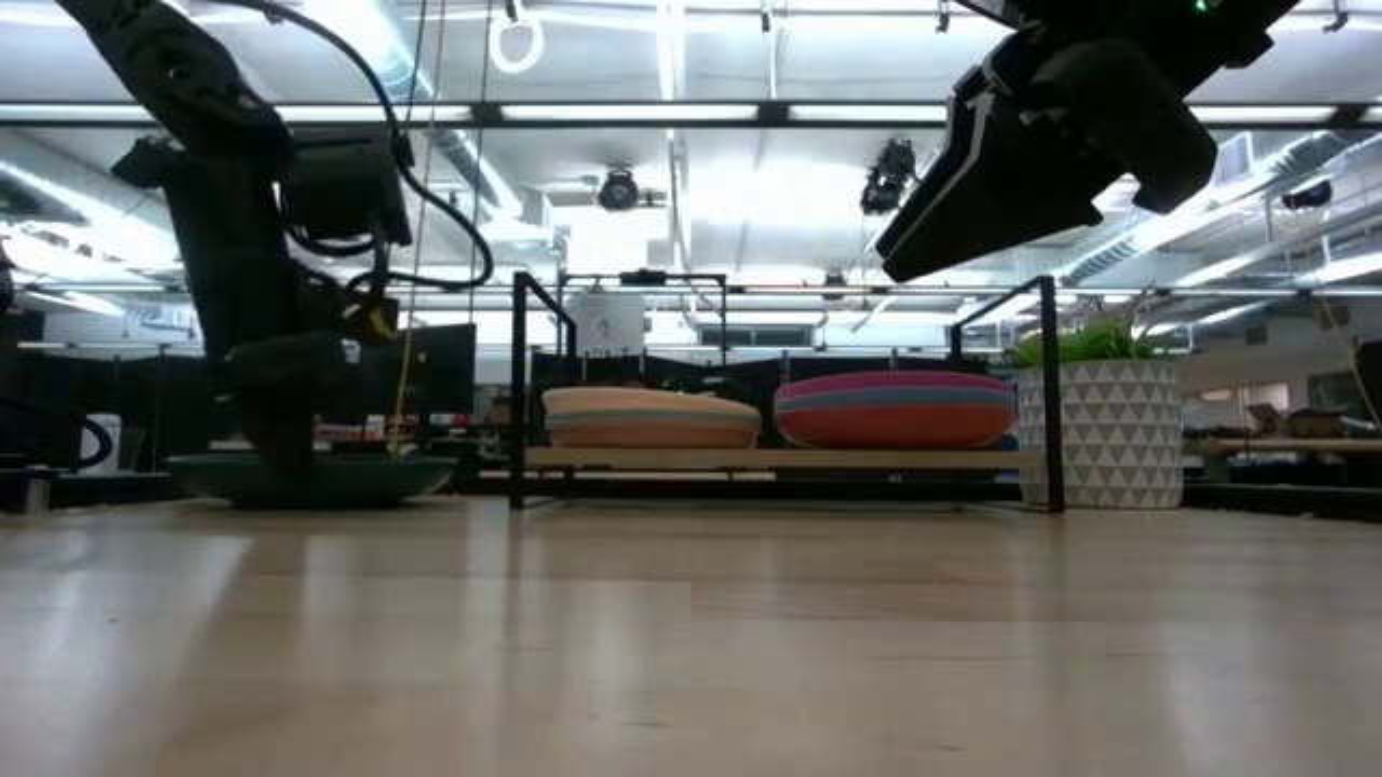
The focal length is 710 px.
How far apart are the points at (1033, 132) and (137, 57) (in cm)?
47.2
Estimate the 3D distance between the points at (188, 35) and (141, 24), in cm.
2.4
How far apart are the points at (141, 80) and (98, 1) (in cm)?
5.9
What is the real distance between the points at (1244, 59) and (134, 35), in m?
0.540
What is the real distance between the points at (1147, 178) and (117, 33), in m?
0.520
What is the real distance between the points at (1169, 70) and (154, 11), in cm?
51.6
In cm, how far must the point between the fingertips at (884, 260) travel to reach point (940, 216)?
4.5
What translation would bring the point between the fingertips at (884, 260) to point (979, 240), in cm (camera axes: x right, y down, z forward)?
2.5, 0.1, -4.4
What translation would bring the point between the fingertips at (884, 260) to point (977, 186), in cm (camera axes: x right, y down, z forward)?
2.1, -1.9, -5.1
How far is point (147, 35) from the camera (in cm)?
40.3
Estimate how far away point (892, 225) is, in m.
0.332
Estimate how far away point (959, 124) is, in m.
0.316
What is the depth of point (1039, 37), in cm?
25.1
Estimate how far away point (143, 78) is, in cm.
40.1
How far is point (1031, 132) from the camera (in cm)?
23.9
